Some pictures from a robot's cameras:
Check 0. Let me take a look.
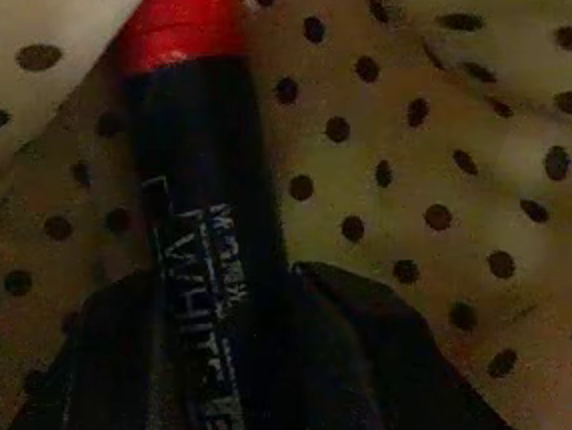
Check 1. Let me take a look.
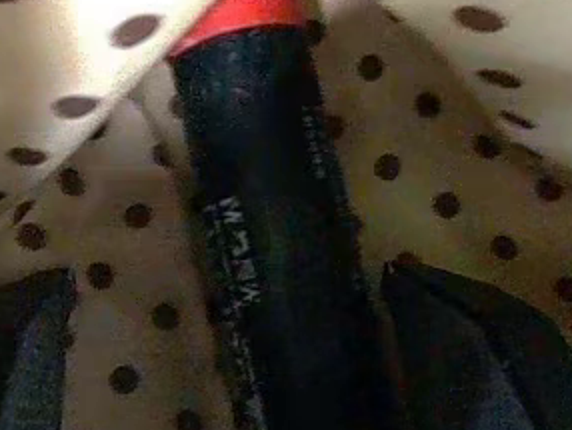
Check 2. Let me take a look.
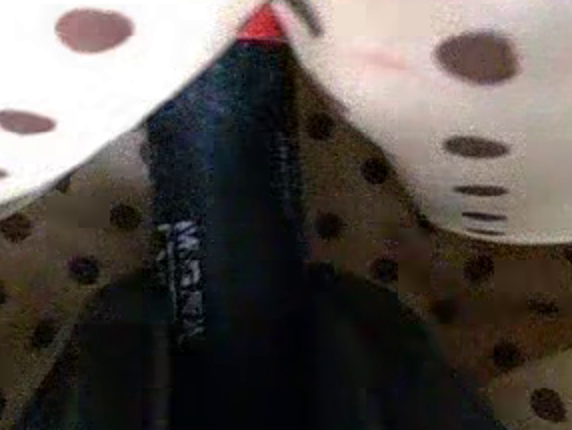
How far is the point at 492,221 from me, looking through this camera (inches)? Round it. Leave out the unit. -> 4
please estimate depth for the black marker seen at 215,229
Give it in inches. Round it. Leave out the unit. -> 3
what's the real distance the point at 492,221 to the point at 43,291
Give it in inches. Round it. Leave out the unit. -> 2
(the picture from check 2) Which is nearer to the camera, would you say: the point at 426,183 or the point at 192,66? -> point at 192,66
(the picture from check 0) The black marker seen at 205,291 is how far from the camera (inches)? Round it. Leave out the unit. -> 4
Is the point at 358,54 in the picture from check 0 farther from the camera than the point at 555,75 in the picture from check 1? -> Yes
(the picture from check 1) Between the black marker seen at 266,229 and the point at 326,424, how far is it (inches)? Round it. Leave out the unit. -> 1
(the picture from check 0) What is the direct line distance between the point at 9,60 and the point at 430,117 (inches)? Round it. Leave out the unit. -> 2
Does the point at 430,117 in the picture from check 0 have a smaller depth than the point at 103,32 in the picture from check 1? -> No
